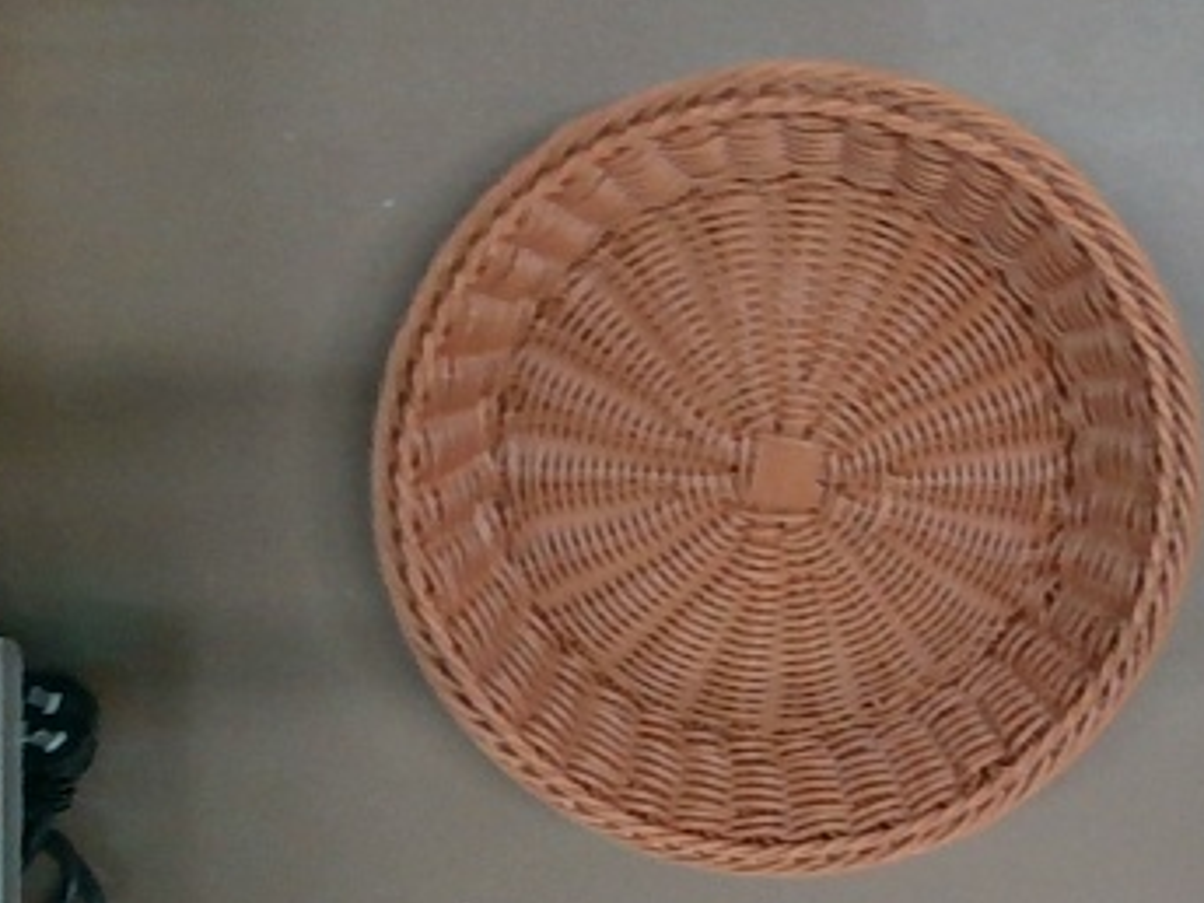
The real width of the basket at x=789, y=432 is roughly 29.2cm.
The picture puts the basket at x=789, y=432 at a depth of 51.5cm.
